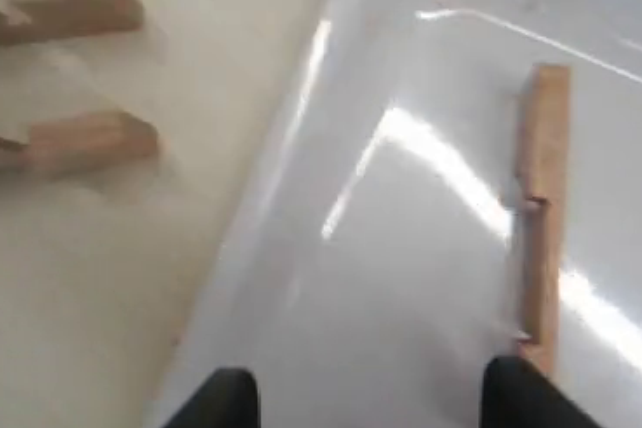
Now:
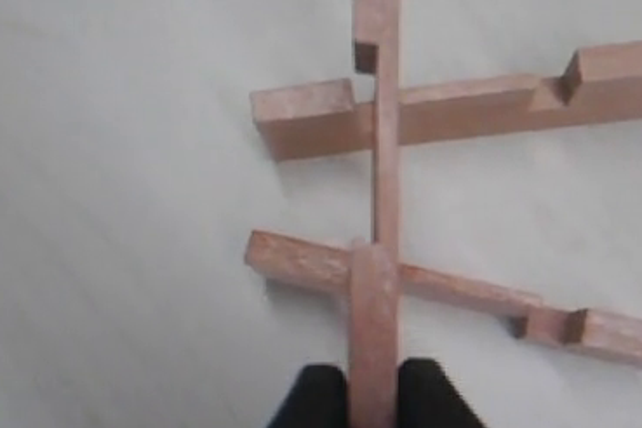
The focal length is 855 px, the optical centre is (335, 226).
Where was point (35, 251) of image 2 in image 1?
out of view
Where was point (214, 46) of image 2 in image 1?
out of view
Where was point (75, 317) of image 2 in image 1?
out of view
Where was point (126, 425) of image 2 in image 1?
out of view
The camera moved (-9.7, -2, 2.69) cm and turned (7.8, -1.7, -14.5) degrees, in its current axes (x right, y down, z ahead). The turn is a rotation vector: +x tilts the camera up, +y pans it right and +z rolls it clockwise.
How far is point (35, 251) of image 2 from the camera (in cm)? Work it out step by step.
Match in image 1: out of view, so can't triangulate
Depth by eye ≈ 17.2 cm
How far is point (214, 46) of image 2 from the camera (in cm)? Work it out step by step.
Match in image 1: out of view, so can't triangulate
Depth by eye ≈ 17.8 cm
